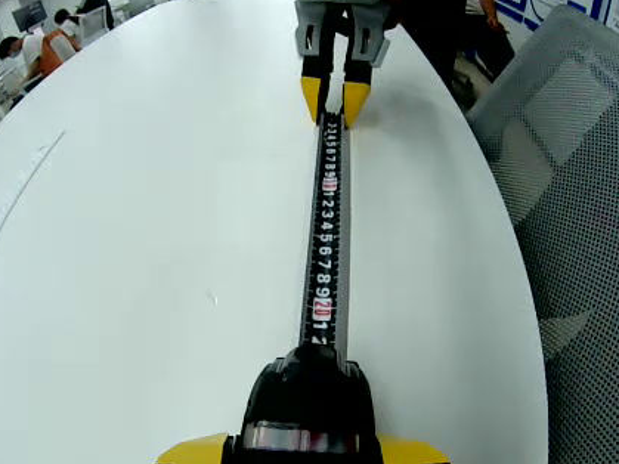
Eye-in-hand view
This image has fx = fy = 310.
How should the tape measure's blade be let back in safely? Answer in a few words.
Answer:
Slowly, without letting it snap back.
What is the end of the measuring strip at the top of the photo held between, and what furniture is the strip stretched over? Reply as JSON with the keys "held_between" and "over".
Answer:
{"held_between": "yellow gripper fingertips", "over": "white table"}
Let me know the depth of point (539, 228). Answer in a sentence.
Answer:
Measured from the camera, point (539, 228) is 21.8 cm away.
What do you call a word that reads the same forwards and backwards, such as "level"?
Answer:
It is called a palindrome.
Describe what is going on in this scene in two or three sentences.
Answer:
A black tape measure is pulled out over a white table, with yellow-tipped grippers at both ends. A grey mesh chair stands at the right. People are partly visible in the background.
